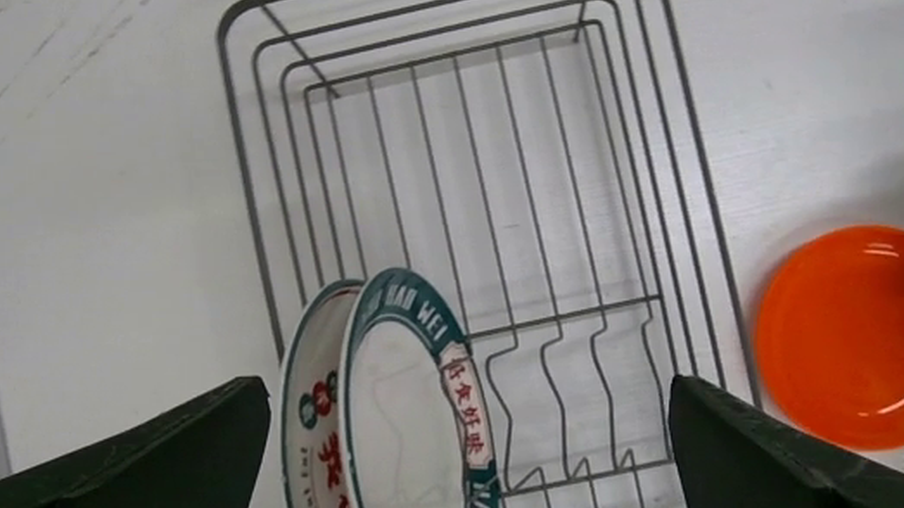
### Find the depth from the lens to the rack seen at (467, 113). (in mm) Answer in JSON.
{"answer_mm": 480}

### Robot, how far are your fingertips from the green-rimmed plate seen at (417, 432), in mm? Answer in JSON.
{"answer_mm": 264}

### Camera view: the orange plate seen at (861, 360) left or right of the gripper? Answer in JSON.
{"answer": "right"}

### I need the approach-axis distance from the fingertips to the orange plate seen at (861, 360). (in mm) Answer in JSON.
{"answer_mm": 186}

